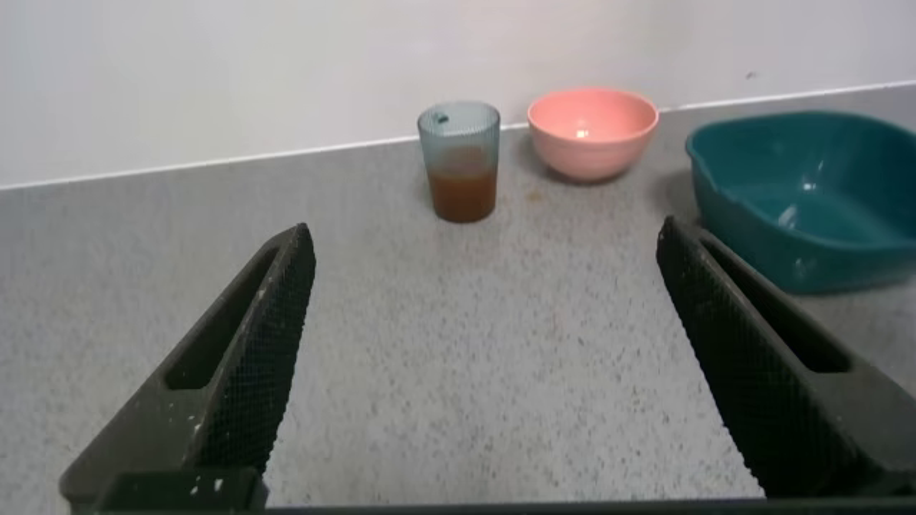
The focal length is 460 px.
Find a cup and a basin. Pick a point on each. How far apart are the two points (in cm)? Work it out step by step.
Cup: at (460, 160), depth ≈ 45.5 cm
Basin: at (803, 193), depth ≈ 49.1 cm
Difference in the image plane ≈ 37.0 cm
Depth difference = 49.1 − 45.5 = 3.6 cm
Total distance = √(difference in the image plane² + depth difference²) = √(37.0² + 3.6²) = 37.2 cm
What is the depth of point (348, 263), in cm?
47.9
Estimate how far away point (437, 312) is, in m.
0.417
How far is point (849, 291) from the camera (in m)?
0.394
